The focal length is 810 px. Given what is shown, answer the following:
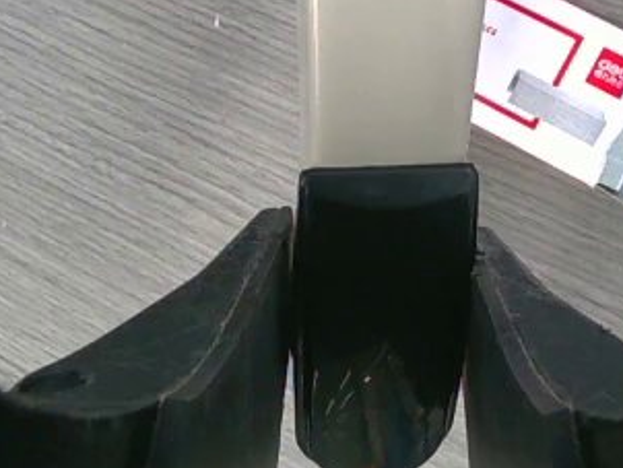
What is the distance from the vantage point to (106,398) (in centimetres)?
7.2

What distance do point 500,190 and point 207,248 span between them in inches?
3.60

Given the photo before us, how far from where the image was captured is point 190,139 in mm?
249

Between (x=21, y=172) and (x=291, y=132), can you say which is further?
(x=21, y=172)

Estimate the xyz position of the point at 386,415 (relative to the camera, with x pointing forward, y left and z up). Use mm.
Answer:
(134, -12, -29)

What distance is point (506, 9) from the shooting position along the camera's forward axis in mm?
199

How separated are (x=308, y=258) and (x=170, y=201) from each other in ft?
0.447

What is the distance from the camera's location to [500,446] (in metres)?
0.098

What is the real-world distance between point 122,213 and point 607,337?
196 millimetres

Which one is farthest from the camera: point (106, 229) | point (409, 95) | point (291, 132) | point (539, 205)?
point (106, 229)

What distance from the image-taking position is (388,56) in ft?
0.397

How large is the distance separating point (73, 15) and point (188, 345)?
196 mm

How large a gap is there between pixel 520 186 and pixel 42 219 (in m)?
0.156

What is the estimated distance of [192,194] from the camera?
0.252 meters

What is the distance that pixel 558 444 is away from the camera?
0.213 ft

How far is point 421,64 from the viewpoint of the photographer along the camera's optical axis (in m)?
0.122

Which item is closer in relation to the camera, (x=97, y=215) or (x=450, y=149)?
(x=450, y=149)

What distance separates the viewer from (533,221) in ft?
0.708

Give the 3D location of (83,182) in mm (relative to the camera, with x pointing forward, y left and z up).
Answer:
(266, 72, 17)

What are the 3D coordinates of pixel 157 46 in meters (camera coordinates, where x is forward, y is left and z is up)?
(0.249, 0.047, 0.058)

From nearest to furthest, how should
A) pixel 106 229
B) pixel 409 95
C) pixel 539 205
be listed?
pixel 409 95
pixel 539 205
pixel 106 229

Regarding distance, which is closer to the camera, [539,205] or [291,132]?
[539,205]
